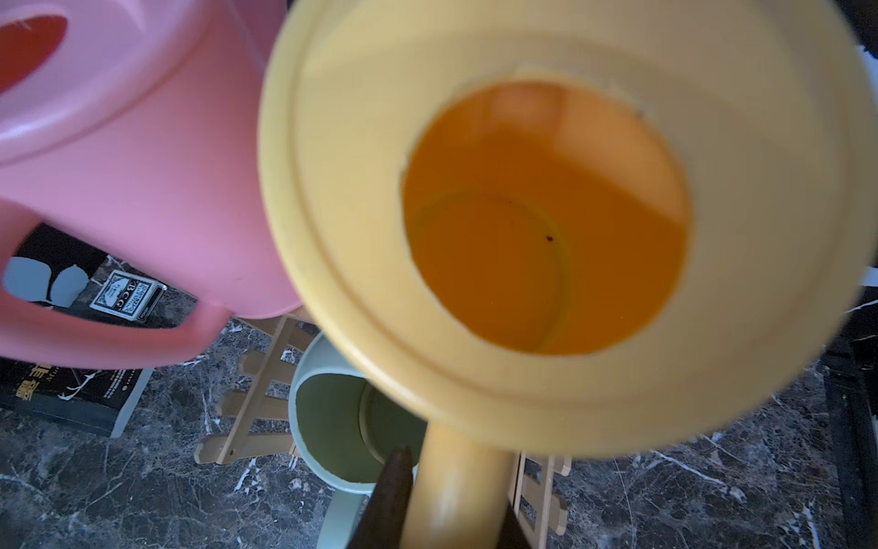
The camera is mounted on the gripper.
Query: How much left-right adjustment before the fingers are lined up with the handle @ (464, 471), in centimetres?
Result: right 0.5
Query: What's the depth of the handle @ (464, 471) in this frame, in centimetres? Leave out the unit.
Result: 5.8
